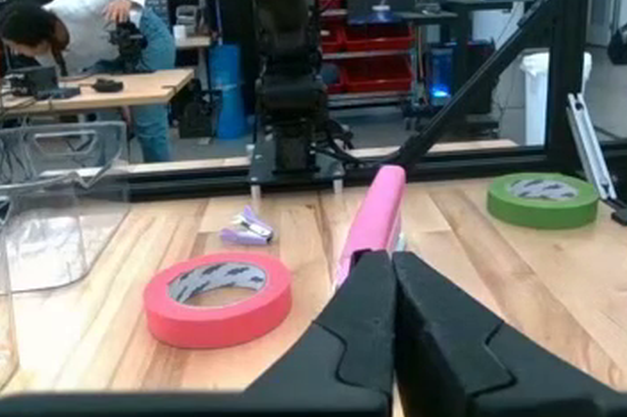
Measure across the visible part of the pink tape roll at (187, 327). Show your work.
Actual size ≈ 11.2 cm
Edges: (145, 306), (289, 295)
Size in pixels = √((289 - 145)² + (306 - 295)²) = 144 px
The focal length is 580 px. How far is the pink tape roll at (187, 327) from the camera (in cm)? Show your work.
Depth = focal length × actual size / size in pixels = 580 × 11.2 / 144 = 45.1 cm
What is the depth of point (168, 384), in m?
0.396
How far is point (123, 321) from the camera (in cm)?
47.5
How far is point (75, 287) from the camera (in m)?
0.534
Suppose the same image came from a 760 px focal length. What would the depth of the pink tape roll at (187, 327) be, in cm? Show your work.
Depth = focal length × actual size / size in pixels = 760 × 11.2 / 144 = 59.1 cm
